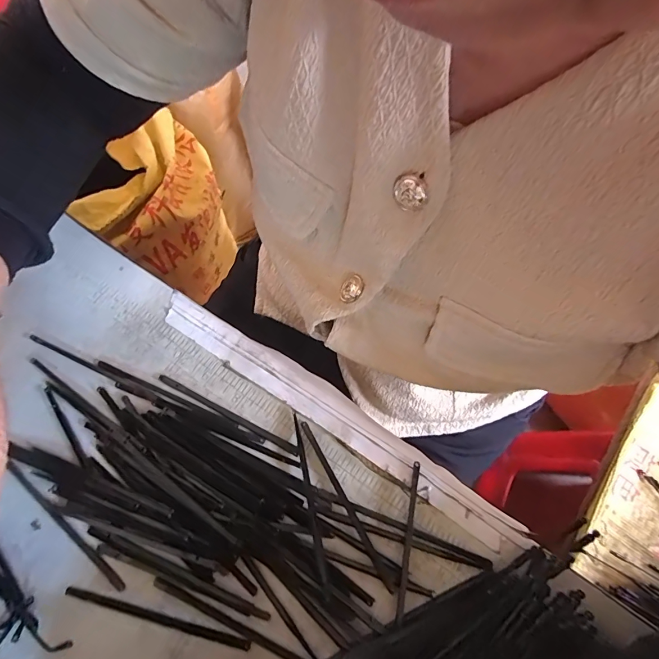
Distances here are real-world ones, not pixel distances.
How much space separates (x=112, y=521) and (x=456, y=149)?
260 mm

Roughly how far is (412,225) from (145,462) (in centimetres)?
19.8

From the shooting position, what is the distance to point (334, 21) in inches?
6.40

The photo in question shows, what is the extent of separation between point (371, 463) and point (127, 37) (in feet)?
0.904

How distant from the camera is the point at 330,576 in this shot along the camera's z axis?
8.16 inches

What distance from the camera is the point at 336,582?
0.679 feet

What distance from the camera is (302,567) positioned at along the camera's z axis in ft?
0.691

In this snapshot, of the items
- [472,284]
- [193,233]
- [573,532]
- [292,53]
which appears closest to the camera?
[292,53]

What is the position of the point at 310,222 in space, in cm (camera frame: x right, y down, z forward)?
(-1.2, -6.5, 24.2)

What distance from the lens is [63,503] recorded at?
8.78 inches

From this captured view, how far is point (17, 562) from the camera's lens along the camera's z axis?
0.214m

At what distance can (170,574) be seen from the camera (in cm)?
21.4

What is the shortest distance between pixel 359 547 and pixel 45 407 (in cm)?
20.6

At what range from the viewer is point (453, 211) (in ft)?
0.629

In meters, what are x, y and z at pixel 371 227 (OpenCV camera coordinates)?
(0.022, -0.053, 0.207)

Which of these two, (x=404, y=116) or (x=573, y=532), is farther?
(x=573, y=532)

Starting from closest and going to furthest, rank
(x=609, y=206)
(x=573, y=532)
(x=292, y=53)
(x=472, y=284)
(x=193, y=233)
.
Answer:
(x=609, y=206) → (x=292, y=53) → (x=472, y=284) → (x=573, y=532) → (x=193, y=233)

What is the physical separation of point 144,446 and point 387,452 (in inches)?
5.61

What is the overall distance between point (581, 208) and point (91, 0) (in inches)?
10.11

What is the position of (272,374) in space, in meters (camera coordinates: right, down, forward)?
(-0.036, 0.029, 0.252)

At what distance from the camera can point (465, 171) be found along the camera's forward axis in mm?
180

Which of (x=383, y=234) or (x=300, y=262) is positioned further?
(x=300, y=262)
